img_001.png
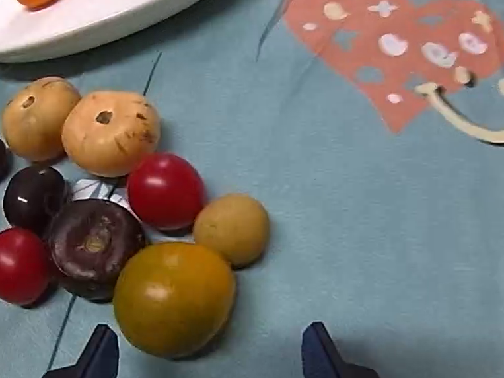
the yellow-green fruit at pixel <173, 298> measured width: 4.0 centimeters.
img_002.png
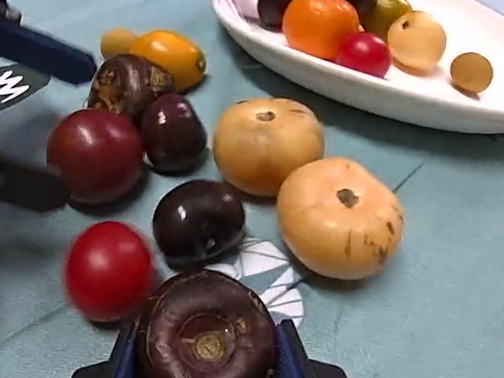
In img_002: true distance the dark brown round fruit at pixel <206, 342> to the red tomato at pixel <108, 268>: 3.5 centimeters.
